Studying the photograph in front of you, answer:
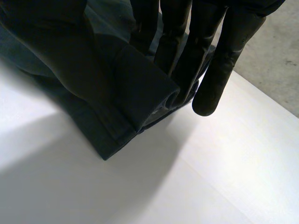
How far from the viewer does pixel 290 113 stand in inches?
22.41

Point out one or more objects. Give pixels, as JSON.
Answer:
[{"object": "cloth", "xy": [141, 89]}]

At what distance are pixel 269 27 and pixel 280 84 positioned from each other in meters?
0.174

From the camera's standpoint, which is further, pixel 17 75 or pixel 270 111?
pixel 270 111

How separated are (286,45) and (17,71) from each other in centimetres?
66.6

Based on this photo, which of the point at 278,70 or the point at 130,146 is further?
the point at 278,70

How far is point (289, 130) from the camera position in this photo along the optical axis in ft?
1.680

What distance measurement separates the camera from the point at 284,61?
0.537 m

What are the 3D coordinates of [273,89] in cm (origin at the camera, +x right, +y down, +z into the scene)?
(39.5, -6.8, 57.3)

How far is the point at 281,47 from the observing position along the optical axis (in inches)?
20.86

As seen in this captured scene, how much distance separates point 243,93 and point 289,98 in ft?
0.505

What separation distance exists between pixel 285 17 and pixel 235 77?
20.1 cm

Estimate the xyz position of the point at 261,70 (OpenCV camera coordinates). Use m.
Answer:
(0.356, -0.125, 0.573)

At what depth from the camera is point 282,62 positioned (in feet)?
1.772

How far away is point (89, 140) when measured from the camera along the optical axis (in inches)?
11.63

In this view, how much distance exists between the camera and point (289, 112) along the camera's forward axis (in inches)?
22.54

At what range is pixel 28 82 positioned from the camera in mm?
309
